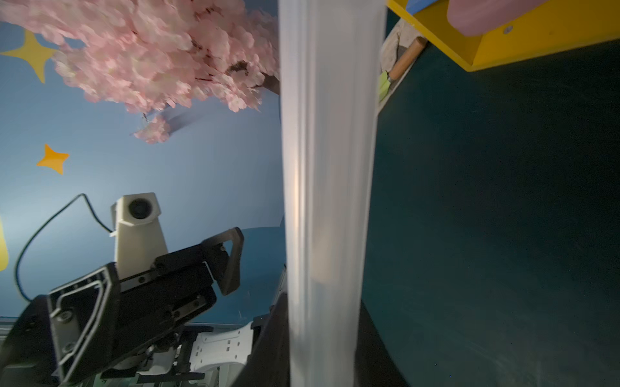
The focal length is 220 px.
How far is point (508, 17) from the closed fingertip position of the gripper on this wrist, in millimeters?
204

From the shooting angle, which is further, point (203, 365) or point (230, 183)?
point (230, 183)

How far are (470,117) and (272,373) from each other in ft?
1.18

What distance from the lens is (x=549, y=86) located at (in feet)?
0.76

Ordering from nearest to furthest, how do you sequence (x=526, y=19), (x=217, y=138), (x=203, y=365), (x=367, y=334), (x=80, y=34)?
(x=367, y=334) → (x=526, y=19) → (x=80, y=34) → (x=203, y=365) → (x=217, y=138)

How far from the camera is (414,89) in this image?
0.41 metres

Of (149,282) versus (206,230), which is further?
(206,230)

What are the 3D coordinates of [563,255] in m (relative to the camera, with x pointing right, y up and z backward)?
(0.223, -0.061, -0.191)

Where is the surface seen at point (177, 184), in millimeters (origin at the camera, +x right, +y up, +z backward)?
(-358, -6, -584)

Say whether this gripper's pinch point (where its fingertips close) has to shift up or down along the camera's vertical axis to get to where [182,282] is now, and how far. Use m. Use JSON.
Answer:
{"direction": "down", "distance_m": 0.049}

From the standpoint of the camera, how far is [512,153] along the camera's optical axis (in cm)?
24.5

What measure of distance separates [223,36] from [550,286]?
1.625 feet

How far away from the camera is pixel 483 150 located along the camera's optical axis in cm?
27.3

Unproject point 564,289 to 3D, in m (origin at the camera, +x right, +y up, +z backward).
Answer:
(0.219, -0.086, -0.186)

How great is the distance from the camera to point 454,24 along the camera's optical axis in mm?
175

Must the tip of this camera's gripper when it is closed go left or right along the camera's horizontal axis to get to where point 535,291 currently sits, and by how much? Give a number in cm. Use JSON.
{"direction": "right", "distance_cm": 20.4}

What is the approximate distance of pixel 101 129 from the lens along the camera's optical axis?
0.51 meters

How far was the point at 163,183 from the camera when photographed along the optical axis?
571mm

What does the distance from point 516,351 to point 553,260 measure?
3.37 inches

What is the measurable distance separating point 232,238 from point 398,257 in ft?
0.82

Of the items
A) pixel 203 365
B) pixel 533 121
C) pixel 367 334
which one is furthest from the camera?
pixel 203 365

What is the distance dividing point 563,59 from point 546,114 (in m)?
0.06

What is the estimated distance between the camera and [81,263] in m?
0.54

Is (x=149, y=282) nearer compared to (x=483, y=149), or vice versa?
(x=149, y=282)

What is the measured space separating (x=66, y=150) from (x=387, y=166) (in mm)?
712

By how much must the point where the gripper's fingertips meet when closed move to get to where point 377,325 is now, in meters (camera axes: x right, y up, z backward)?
(0.103, -0.162, -0.250)

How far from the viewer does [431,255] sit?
295 millimetres
